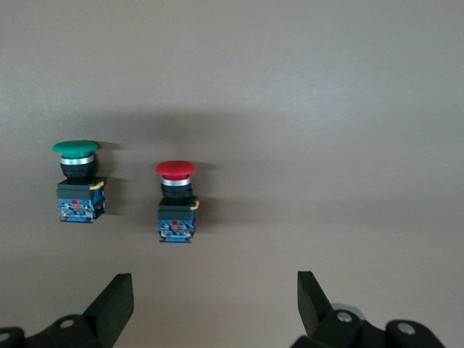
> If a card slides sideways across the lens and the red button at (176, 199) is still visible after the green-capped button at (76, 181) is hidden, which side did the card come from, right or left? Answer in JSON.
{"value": "left"}
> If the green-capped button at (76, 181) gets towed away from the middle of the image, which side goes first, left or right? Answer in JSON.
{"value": "left"}
